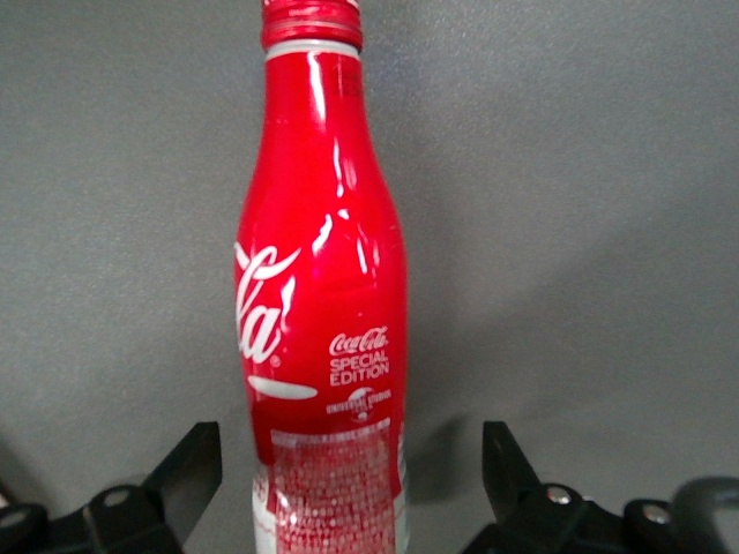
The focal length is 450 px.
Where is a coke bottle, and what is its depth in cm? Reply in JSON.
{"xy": [319, 266], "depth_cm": 10.6}
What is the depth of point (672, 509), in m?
0.088
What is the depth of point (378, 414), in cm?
11.7
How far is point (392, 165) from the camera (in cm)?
15.0
